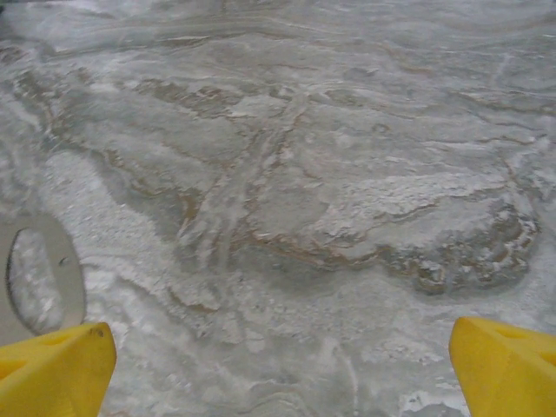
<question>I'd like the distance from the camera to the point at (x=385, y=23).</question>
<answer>389 mm.</answer>
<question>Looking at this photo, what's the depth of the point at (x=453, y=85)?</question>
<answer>324 mm.</answer>
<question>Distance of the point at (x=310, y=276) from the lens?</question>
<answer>234 mm.</answer>
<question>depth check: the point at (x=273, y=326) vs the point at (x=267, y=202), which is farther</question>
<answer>The point at (x=267, y=202).</answer>
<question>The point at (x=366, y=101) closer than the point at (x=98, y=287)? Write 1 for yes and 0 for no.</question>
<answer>0</answer>
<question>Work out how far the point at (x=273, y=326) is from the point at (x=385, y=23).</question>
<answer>360 mm.</answer>
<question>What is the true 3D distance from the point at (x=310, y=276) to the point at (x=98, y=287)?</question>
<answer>153 mm.</answer>
